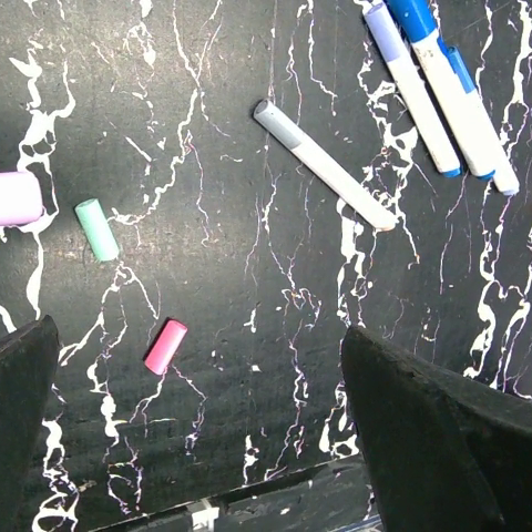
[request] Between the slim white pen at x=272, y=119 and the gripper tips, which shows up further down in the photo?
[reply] the gripper tips
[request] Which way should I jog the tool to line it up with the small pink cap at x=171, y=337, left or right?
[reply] left
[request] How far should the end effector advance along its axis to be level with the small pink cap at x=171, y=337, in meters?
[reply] 0.07
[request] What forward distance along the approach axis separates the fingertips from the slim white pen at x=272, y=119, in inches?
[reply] 6
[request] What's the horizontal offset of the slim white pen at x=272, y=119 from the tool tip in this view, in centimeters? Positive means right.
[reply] +4
